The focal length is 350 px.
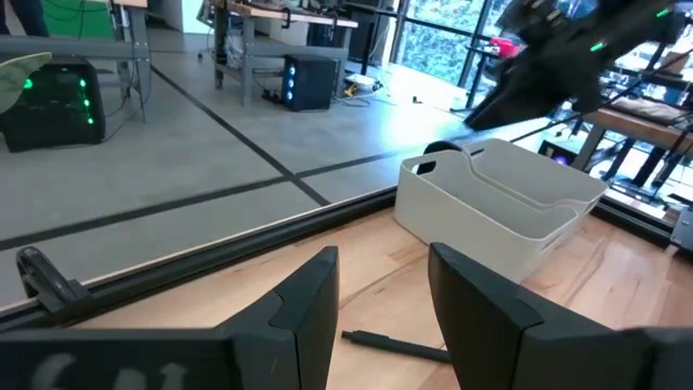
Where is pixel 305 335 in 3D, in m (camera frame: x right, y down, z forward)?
(-0.008, 0.025, 0.064)

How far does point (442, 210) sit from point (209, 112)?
2928 mm

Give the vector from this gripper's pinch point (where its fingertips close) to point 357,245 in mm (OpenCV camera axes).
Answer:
(-1, 37, 309)

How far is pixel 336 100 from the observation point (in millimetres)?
3832

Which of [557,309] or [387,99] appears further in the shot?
[387,99]

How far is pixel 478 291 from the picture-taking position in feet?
0.24

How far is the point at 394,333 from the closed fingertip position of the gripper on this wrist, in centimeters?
23.4

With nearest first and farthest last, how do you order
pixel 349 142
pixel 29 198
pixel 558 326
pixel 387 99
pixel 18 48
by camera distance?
pixel 558 326
pixel 29 198
pixel 18 48
pixel 349 142
pixel 387 99

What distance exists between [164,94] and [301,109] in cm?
122.2

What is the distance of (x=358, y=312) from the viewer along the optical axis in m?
0.33

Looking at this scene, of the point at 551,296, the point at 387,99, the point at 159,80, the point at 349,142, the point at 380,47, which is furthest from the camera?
the point at 380,47

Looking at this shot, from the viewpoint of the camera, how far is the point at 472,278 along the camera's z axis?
79 millimetres

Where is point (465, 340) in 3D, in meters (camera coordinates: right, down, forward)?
(0.026, 0.033, 0.080)

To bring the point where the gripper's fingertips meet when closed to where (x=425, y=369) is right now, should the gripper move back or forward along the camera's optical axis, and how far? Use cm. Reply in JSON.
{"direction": "forward", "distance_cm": 18.0}

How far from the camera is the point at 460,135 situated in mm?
3505

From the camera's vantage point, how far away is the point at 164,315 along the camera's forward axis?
0.945 feet

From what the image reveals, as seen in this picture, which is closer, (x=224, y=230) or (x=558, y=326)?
(x=558, y=326)

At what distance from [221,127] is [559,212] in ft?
8.69

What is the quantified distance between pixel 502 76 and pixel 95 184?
6.733 feet

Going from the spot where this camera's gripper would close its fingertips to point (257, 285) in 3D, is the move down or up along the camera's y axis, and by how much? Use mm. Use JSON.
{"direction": "down", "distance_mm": 65}

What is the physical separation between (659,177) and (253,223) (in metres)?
3.23

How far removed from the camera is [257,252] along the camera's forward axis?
1.227ft

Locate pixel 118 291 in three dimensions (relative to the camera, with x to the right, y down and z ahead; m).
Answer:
(-0.188, 0.076, 0.283)

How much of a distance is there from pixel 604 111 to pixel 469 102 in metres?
2.90

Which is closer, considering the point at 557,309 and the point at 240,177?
the point at 557,309

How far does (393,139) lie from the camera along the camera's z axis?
10.154 ft

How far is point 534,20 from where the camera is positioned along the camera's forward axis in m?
0.33
